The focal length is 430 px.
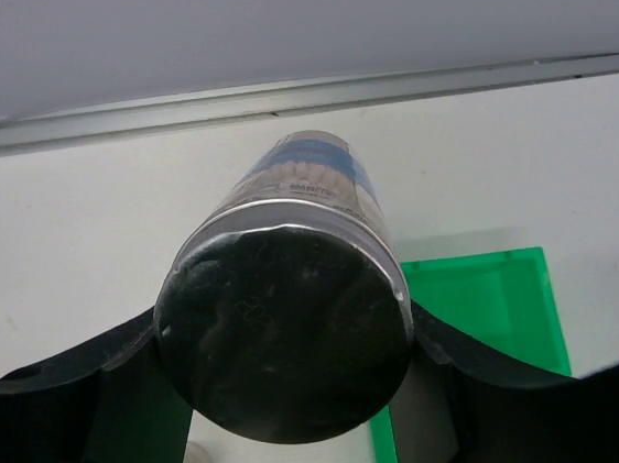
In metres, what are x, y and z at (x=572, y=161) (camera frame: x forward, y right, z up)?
(0.511, 0.314, 0.084)

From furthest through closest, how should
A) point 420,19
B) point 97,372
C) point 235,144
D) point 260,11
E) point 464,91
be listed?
point 464,91, point 235,144, point 420,19, point 260,11, point 97,372

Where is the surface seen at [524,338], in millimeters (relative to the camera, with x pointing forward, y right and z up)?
(427, 216, -107)

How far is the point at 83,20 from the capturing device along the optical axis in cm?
37.9

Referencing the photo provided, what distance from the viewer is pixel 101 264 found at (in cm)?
46.5

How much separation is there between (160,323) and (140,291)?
396 millimetres

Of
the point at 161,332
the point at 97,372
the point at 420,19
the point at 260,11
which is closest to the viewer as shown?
the point at 97,372

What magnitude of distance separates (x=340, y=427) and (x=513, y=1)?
0.484 m

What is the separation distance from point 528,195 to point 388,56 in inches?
9.01

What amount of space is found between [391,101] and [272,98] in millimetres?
144

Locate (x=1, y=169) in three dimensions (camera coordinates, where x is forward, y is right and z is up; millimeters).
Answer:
(489, -353, 71)

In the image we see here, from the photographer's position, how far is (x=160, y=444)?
0.335ft

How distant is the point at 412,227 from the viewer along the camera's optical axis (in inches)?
19.10

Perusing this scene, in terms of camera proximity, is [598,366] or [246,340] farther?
[598,366]

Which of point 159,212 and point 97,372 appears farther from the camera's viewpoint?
point 159,212

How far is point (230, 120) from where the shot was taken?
51.6 centimetres

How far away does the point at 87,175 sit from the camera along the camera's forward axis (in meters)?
0.490

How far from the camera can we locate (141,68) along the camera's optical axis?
1.486ft

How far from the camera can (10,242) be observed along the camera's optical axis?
1.537ft

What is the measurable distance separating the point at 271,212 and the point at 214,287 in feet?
0.064

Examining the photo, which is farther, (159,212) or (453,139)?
(453,139)

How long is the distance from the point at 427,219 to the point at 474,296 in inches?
3.86

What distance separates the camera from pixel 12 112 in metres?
0.489
